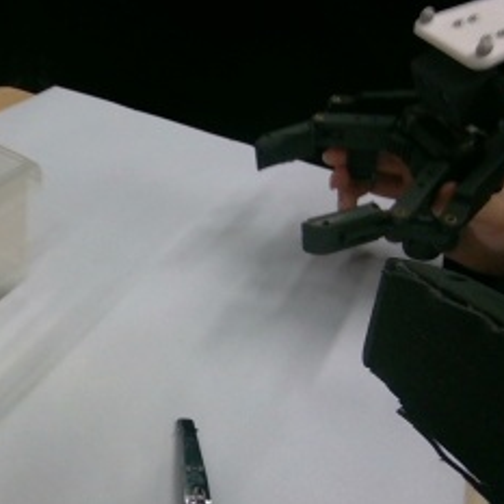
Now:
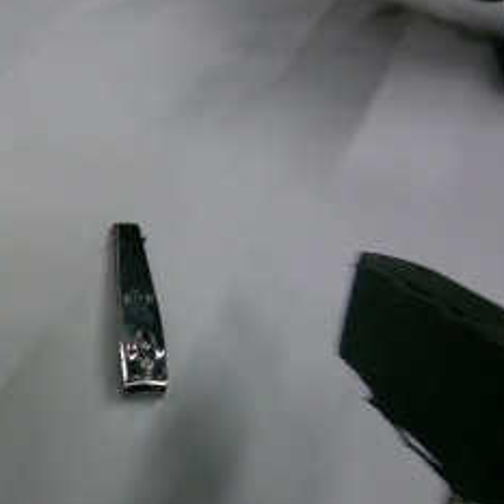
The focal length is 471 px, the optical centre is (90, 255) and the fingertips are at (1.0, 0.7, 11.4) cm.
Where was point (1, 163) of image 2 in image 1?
[109, 375]
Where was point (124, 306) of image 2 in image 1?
[186, 472]
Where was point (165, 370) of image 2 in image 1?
out of view
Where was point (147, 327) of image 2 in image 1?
[200, 486]
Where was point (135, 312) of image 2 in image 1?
[193, 477]
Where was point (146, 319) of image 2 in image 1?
[199, 481]
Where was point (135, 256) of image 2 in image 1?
[191, 441]
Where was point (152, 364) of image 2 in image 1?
out of view
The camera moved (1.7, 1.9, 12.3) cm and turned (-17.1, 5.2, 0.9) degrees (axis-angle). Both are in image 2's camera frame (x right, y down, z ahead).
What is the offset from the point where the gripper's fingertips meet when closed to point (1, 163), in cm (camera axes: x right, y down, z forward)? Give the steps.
Match in image 1: (109, 375)
Lens distortion: small
Corrected for the turn = (109, 375) rotated by (17.1, -5.2, -0.9) degrees = (67, 232)
Parallax in y = 232 - 163 = 69 px
Pixels from centre = 232 - 255 = -23 px
Depth = (focal length * move down - pixels from centre * move ahead) / parallax = (471 * 1.9 - (-23) * 12.3) / 69 = (894.9 - (-282.9)) / 69 = 1177.8 / 69 = 17.1 cm
Right of the camera = (x - centre x) * depth / focal length = (1 - 90) * 17.1 / 471 = -3.2 cm
Down from the camera = (y - centre y) * depth / focal length = (163 - 255) * 17.1 / 471 = -3.3 cm
Offset = (right, down, depth) - fingertips = (-3.2, -3.3, 17.1) - (1.0, 0.7, 11.4) = (-4.2, -4.0, 5.7) cm
Between the fingers? no
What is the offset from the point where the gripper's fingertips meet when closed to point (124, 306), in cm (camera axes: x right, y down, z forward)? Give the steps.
Match in image 1: (186, 472)
Lens distortion: small, but there's too little parallax to triangulate reliably
Depth by eye: about 13.0 cm
Right of the camera = (x - centre x) * depth / focal length = (124 - 90) * 13.0 / 471 = 0.9 cm
Down from the camera = (y - centre y) * depth / focal length = (306 - 255) * 13.0 / 471 = 1.4 cm
Offset = (right, down, depth) - fingertips = (0.9, 1.4, 13.0) - (1.0, 0.7, 11.4) = (-0.1, 0.7, 1.6) cm
Between the fingers? maybe
